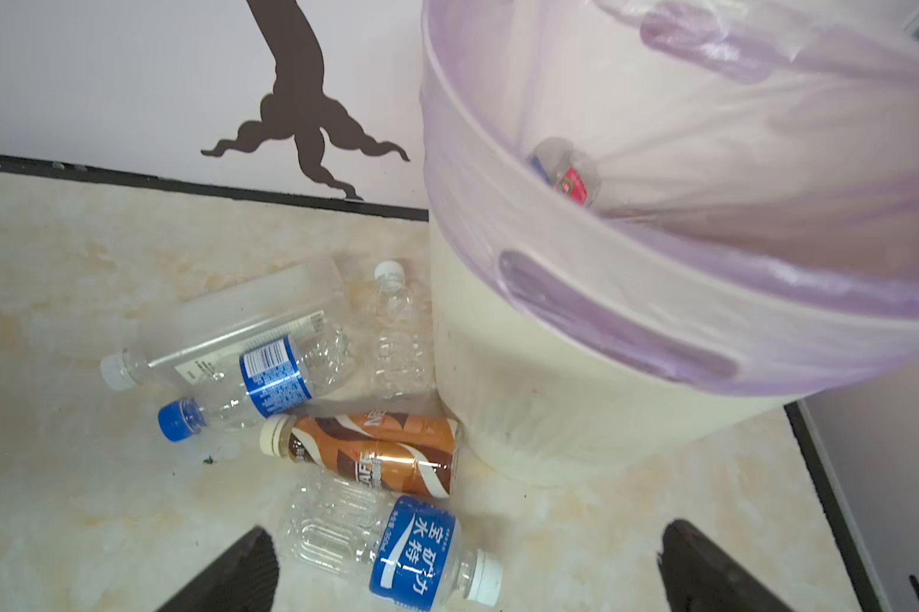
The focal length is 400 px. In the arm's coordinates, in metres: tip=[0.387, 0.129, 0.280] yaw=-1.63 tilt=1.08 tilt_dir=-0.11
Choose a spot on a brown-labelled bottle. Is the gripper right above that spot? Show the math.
Brown-labelled bottle: at (375, 452)
Spot straight below the gripper: (435, 589)
Gap right in the picture ≈ -0.049 m
Gap up in the picture ≈ 0.084 m
Picture right, in the arm's axes = (cos(yaw), sin(yaw)) = (cos(-1.63), sin(-1.63)) = (-0.059, -0.998)
Picture up, in the arm's axes = (-sin(yaw), cos(yaw)) = (0.998, -0.059)
Move = gap right × picture right + gap up × picture up = -0.049 × (-0.059, -0.998) + 0.084 × (0.998, -0.059) = (0.087, 0.044) m
Target = tip + move = (0.387, 0.129) + (0.087, 0.044) = (0.474, 0.173) m
Distance to move = √(0.087² + 0.044²) = 0.097 m
Lined up (within 0.02 m)? 0.097 ≥ 0.02, so no
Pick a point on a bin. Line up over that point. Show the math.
Bin: at (529, 398)
Spot straight below the gripper: (435, 589)
Gap right in the picture ≈ 0.044 m
Gap up in the picture ≈ 0.076 m
Picture right, in the arm's axes = (cos(yaw), sin(yaw)) = (cos(-1.63), sin(-1.63)) = (-0.059, -0.998)
Picture up, in the arm's axes = (-sin(yaw), cos(yaw)) = (0.998, -0.059)
Move = gap right × picture right + gap up × picture up = 0.044 × (-0.059, -0.998) + 0.076 × (0.998, -0.059) = (0.073, -0.048) m
Target = tip + move = (0.387, 0.129) + (0.073, -0.048) = (0.460, 0.081) m
Distance to move = √(0.073² + (-0.048)²) = 0.087 m
Lined up before the move (within 0.02 m)? 0.087 ≥ 0.02, so no
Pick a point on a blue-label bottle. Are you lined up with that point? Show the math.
Blue-label bottle: at (401, 547)
Spot straight below the gripper: (435, 589)
Gap right in the picture ≈ -0.023 m
Gap up in the picture ≈ 0.023 m
Picture right, in the arm's axes = (cos(yaw), sin(yaw)) = (cos(-1.63), sin(-1.63)) = (-0.059, -0.998)
Picture up, in the arm's axes = (-sin(yaw), cos(yaw)) = (0.998, -0.059)
Move = gap right × picture right + gap up × picture up = -0.023 × (-0.059, -0.998) + 0.023 × (0.998, -0.059) = (0.024, 0.022) m
Target = tip + move = (0.387, 0.129) + (0.024, 0.022) = (0.411, 0.151) m
Distance to move = √(0.024² + 0.022²) = 0.033 m
Lined up (within 0.02 m)? 0.033 ≥ 0.02, so no
